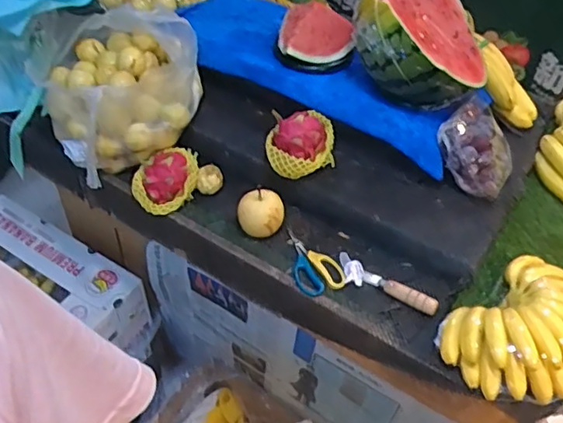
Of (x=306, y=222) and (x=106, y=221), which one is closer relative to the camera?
(x=306, y=222)

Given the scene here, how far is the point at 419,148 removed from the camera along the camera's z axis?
961 millimetres

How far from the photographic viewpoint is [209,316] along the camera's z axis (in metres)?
1.44

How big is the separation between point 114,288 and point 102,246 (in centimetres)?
14.9

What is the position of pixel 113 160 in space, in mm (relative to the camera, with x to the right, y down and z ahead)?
(-312, -95, 1061)

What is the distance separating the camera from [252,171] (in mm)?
1032

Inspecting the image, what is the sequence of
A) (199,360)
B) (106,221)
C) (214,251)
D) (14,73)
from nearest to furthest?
(214,251) < (14,73) < (106,221) < (199,360)

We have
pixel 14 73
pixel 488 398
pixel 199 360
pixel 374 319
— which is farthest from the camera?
pixel 199 360

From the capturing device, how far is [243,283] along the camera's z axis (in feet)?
3.32

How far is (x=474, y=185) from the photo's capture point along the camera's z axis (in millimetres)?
980

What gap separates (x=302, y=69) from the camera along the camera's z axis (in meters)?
1.06

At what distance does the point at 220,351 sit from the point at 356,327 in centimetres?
73.6

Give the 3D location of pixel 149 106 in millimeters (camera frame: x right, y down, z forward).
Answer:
(-235, -186, 1017)

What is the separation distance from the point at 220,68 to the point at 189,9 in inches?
8.57

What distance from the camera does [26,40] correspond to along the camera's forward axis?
1200 mm

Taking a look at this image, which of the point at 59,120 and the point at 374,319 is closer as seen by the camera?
the point at 374,319

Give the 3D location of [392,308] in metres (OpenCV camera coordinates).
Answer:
(0.175, 0.153, 0.900)

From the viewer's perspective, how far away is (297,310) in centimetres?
96.9

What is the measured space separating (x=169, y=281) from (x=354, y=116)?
672 mm

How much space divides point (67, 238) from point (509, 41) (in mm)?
1750

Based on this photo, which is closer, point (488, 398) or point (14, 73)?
point (488, 398)

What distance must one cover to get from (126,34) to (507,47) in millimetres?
1631

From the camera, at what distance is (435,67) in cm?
87.0
